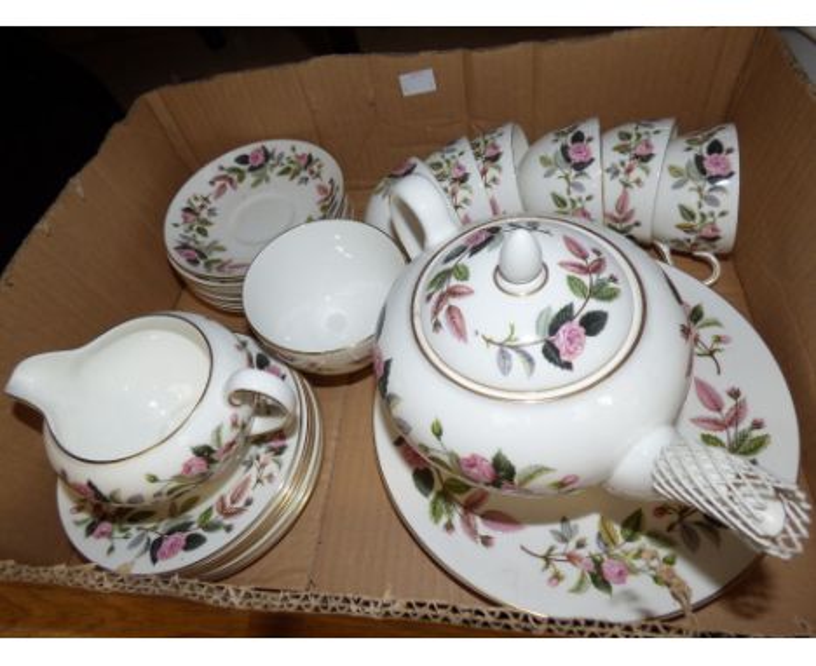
Find the distance between the teapot lid at column 527, row 307 and the camera. Report lengths in m. Reply in plain English. The distance from the camera to the teapot lid at column 527, row 307 is 0.337m.
Who's farther from the camera here, the stack of saucers at column 208, row 508 or the white porcelain cup at column 321, row 293? Reply in plain English. Seen from the camera, of the stack of saucers at column 208, row 508 and the white porcelain cup at column 321, row 293 the further one is the white porcelain cup.
Can you measure pixel column 445, row 333 to the white porcelain cup at column 321, row 293, in m? Reply in plain English. distance from pixel column 445, row 333 to the white porcelain cup at column 321, row 293 is roughly 0.212m
Work out how far pixel column 445, row 333 is from the camera's viewpoint. Report lengths in m. Reply in plain English. Along the camera's viewing axis, pixel column 445, row 333 is 0.346m out.
Camera-to-stack of teacups at column 579, row 185 range, in m? Reply in plain English. From the viewpoint of this photo, the stack of teacups at column 579, row 185 is 0.473m away.
